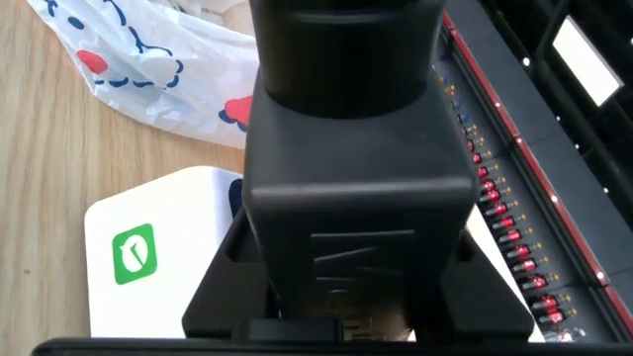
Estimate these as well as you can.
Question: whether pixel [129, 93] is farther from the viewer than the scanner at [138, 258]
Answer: yes

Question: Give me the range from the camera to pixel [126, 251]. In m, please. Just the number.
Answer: 0.108

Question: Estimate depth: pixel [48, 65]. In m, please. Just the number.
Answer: 0.140

